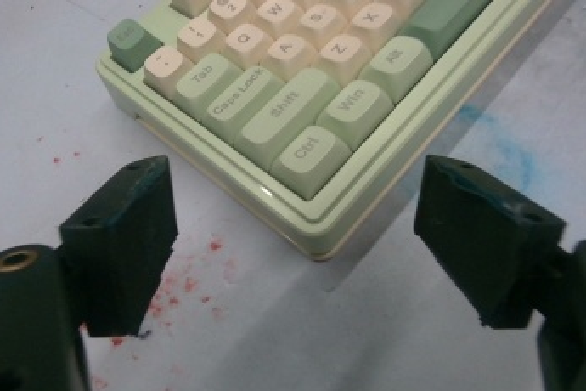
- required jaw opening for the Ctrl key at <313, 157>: 2.2 centimetres.
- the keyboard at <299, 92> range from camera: 13.0 centimetres.
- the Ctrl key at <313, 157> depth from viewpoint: 11.8 centimetres.
